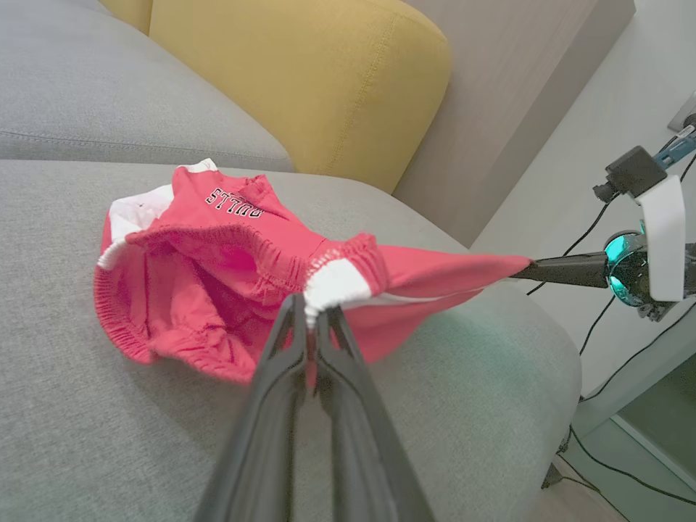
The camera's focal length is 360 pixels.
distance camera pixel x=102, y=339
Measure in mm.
Approximately 183 millimetres
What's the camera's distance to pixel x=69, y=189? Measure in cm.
Approximately 28.1 centimetres
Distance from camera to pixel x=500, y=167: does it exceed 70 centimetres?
Yes
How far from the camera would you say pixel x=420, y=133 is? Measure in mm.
Approximately 905 millimetres
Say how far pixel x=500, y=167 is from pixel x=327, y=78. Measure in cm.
Approximately 47.6 centimetres
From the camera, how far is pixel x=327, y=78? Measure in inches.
Approximately 29.7 inches
